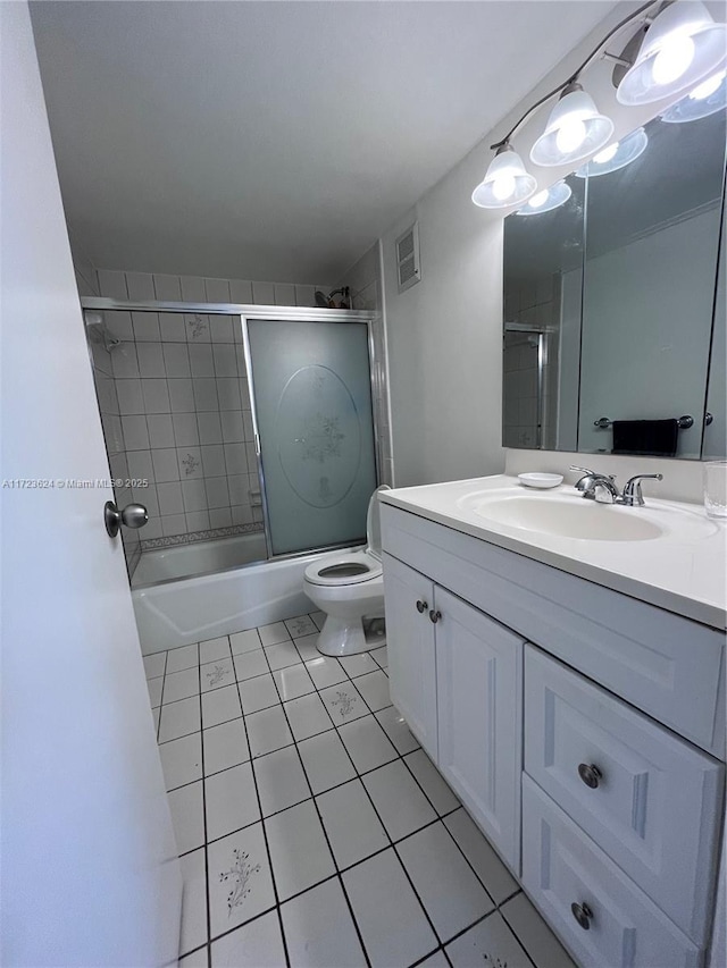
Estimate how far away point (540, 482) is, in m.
1.22
